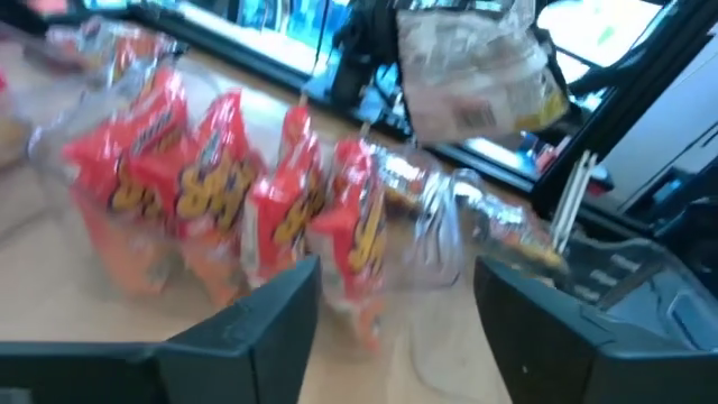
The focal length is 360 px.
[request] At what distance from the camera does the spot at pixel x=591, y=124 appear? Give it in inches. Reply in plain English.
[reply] The distance from the camera to the spot at pixel x=591, y=124 comes out to 20.4 inches.
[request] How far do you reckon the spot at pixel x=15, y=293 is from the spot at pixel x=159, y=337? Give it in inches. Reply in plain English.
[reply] Measured point to point, the spot at pixel x=15, y=293 and the spot at pixel x=159, y=337 are 3.6 inches apart.
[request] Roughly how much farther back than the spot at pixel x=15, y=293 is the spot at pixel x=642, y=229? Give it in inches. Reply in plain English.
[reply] The range offset of the spot at pixel x=642, y=229 beyond the spot at pixel x=15, y=293 is 15.8 inches.
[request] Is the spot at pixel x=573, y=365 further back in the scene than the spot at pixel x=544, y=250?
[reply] no
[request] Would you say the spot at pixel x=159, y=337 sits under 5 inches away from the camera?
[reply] no
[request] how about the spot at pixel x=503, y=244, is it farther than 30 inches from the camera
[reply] no
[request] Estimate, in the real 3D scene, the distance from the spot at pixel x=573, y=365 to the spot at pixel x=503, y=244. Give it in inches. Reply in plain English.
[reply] Going straight from the spot at pixel x=573, y=365 to the spot at pixel x=503, y=244 covers 14.6 inches.
